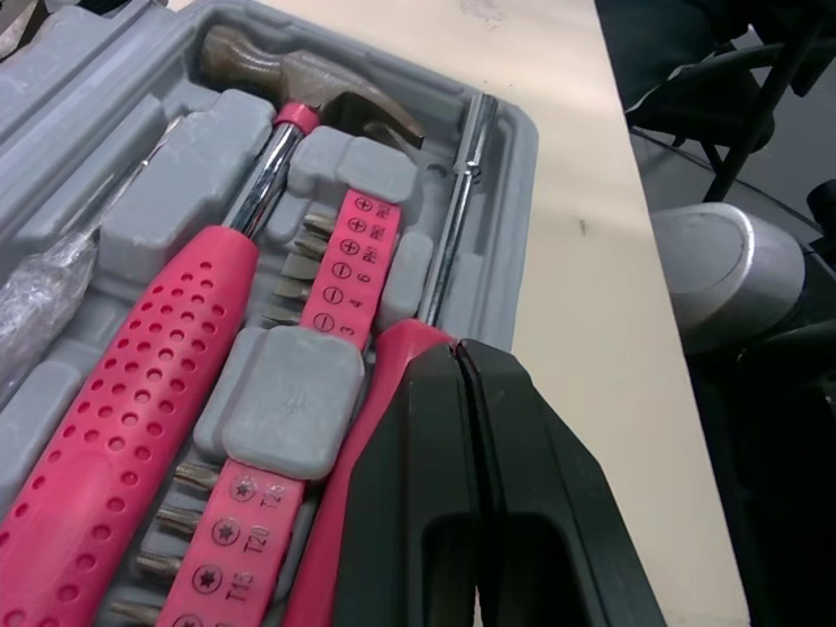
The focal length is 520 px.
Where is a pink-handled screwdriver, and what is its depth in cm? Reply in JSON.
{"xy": [85, 497], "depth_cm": 9.1}
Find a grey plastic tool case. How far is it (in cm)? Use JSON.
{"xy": [92, 94], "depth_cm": 13.0}
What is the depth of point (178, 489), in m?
0.103
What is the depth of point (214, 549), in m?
0.093
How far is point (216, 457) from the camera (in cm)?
10.4
